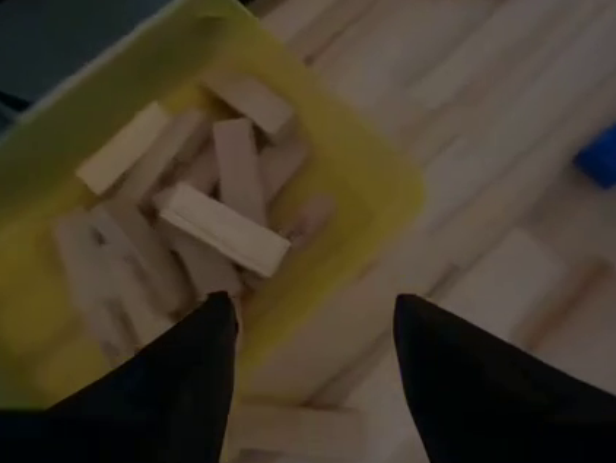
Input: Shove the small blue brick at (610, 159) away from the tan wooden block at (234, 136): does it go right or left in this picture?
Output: Right
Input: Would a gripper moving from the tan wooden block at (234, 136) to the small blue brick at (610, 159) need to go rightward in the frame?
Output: Yes
